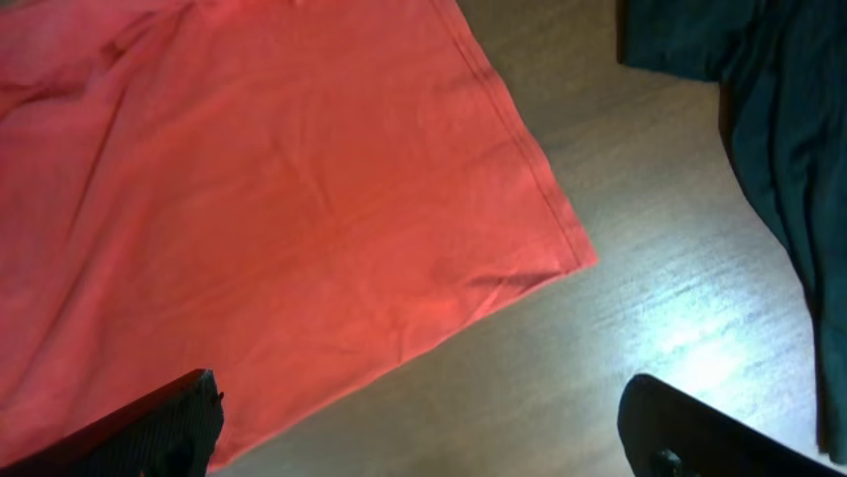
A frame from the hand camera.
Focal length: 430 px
Relative to the gripper, the dark green cloth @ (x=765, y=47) is on the right.
The along-axis distance from the fingertips to the dark green cloth works out to 10.9in.
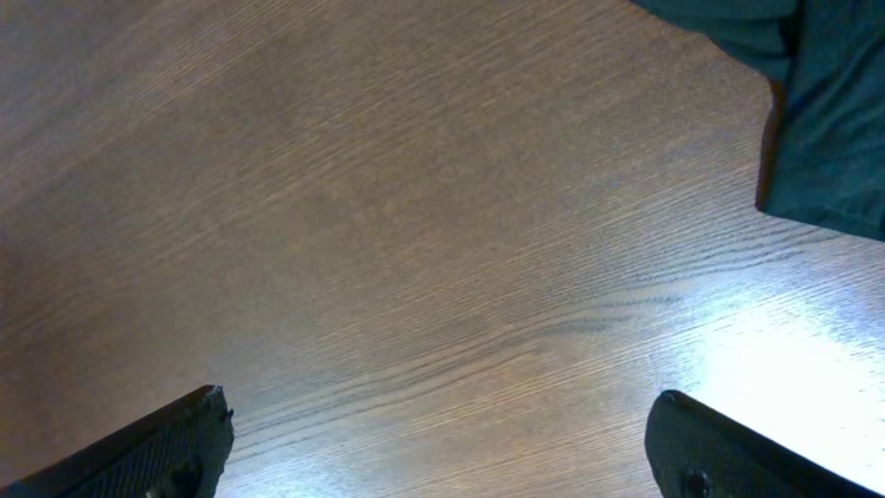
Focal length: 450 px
Relative to the gripper, the dark green cloth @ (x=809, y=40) is on the right.
The along-axis distance from the fingertips to the dark green cloth works out to 7.7in.
